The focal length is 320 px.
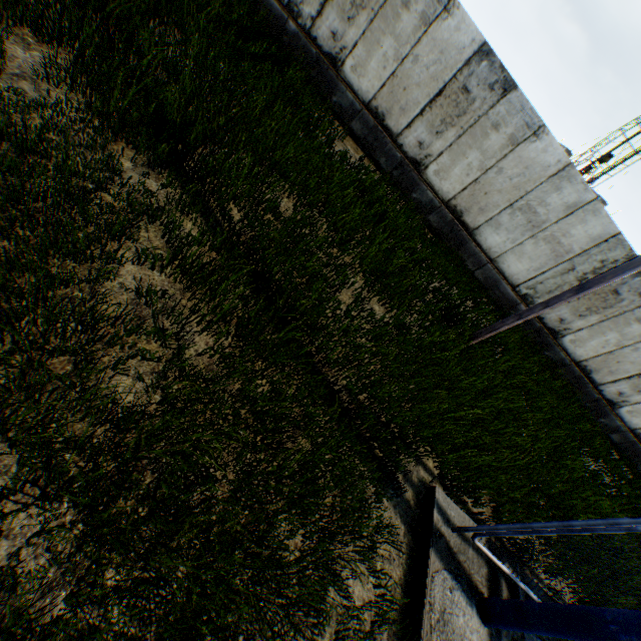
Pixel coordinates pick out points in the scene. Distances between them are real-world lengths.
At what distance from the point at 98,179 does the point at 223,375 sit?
2530mm

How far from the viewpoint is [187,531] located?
2.27m

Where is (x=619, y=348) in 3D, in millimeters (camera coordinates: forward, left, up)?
(10445, -9744, -898)

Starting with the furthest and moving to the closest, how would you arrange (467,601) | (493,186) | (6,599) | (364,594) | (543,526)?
(493,186), (467,601), (543,526), (364,594), (6,599)

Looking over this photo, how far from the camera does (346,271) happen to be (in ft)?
17.3

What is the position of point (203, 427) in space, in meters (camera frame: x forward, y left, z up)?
(3.12, 1.13, -1.04)

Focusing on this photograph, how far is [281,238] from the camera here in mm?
4980

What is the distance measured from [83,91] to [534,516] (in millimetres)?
9440

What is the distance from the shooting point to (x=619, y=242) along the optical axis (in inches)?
351

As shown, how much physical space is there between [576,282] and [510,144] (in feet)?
15.4

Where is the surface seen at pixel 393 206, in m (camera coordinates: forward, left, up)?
(8.56, -1.94, 3.04)

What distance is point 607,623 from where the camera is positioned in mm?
3172

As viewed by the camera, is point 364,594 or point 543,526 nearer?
point 364,594

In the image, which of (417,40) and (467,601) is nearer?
(467,601)

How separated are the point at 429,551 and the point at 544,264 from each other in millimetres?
9330

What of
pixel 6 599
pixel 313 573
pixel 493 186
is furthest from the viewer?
pixel 493 186

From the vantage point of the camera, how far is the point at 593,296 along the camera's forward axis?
9891 mm

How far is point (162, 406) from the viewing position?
9.21 feet

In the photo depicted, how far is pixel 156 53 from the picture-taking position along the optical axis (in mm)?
4984

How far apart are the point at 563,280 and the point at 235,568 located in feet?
37.8

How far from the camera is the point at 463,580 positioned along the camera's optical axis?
4.10 metres

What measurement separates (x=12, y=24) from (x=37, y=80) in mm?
906

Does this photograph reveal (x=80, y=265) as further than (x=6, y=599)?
Yes
